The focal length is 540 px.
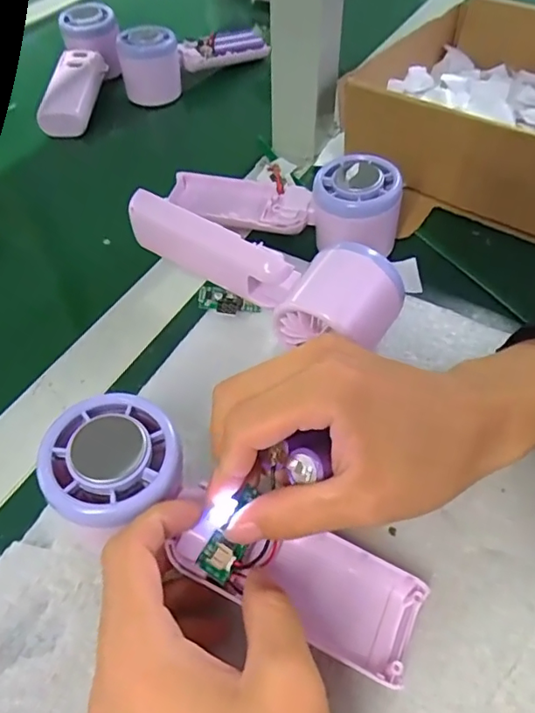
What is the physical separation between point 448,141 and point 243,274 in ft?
0.590

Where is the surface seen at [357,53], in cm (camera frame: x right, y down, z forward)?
(24.2, -81.0, 144.6)

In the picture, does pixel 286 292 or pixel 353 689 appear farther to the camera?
pixel 286 292

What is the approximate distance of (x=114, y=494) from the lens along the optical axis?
209 mm

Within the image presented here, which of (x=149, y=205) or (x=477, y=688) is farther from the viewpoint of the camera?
(x=149, y=205)

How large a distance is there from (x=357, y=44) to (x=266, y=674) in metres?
1.559

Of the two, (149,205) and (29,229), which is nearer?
(149,205)

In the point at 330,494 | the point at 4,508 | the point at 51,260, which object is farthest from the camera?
the point at 51,260

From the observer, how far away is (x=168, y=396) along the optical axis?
0.298 m

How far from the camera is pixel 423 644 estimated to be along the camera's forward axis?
0.223 meters

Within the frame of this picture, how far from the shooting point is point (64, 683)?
21.6 centimetres

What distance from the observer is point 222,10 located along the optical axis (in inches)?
29.70

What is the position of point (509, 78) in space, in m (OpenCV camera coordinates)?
(0.209, -0.241, 0.468)

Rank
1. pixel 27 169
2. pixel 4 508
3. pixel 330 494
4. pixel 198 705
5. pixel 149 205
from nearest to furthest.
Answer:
pixel 198 705
pixel 330 494
pixel 4 508
pixel 149 205
pixel 27 169

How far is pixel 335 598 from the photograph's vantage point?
0.749 ft

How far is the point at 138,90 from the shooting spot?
0.518 metres

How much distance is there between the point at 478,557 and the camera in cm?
24.5

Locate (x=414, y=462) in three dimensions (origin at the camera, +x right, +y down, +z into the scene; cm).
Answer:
(5.6, 4.0, 20.5)

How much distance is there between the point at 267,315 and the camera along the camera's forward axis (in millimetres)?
326

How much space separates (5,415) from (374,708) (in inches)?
9.15

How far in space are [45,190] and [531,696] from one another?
0.750m

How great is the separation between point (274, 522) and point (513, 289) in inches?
9.48

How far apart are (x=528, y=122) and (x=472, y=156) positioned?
0.137m
